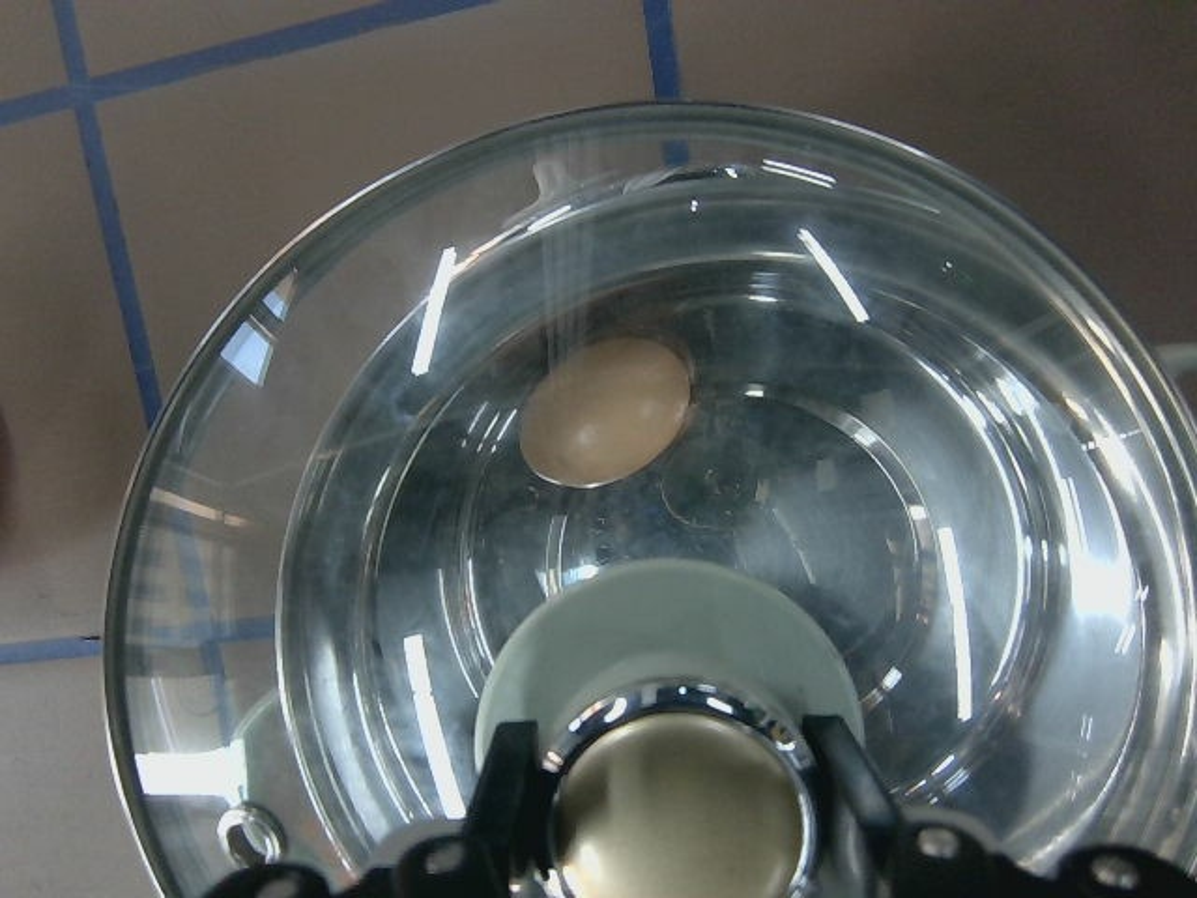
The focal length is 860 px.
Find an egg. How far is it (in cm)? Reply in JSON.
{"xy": [605, 412], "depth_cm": 27.0}
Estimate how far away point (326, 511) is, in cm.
23.9
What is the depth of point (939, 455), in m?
0.258
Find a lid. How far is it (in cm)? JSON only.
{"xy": [750, 341], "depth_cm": 26.2}
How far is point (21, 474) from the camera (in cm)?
39.2
